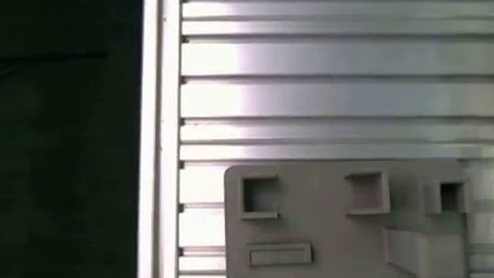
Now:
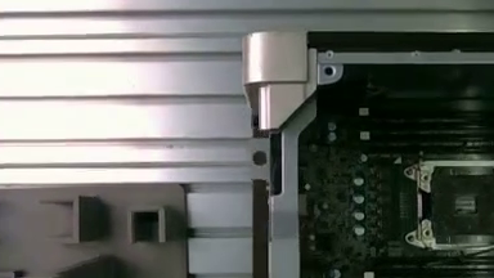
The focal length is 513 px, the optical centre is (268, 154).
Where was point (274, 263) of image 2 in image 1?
out of view
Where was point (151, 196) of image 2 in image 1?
[430, 170]
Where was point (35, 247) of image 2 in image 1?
[321, 220]
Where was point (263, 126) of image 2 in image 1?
out of view
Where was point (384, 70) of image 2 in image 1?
out of view
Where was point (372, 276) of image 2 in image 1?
out of view
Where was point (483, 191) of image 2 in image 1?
out of view
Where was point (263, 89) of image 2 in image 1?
out of view
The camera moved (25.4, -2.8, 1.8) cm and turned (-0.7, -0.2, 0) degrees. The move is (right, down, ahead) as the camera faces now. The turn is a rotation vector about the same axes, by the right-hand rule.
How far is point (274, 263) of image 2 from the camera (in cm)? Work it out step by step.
Match in image 1: out of view, so can't triangulate
Depth ≈ 28.0 cm
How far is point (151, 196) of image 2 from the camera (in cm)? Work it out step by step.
Match in image 1: (430, 170)
Lens distortion: small
With the camera's turn undone = (430, 170) rotated by (0.7, 0.2, 0) degrees = (432, 164)
Shift in x = 432 - 151 = 281 px
Pixels from centre = 432 - 268 = 164 px
Depth = (focal length × move right - pixels from centre × move ahead) / shift = (513 × 25.4 - 164 × 1.8) / 281 = (13030.2 - 295.2) / 281 = 12735 / 281 = 45.3 cm
